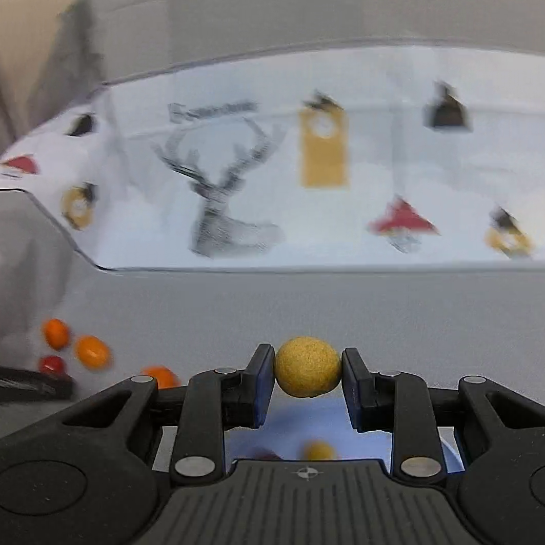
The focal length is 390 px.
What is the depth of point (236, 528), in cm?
4.2
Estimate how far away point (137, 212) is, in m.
0.56
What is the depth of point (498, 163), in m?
0.46
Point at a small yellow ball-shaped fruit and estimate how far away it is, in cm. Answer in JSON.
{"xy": [307, 367], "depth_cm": 13.4}
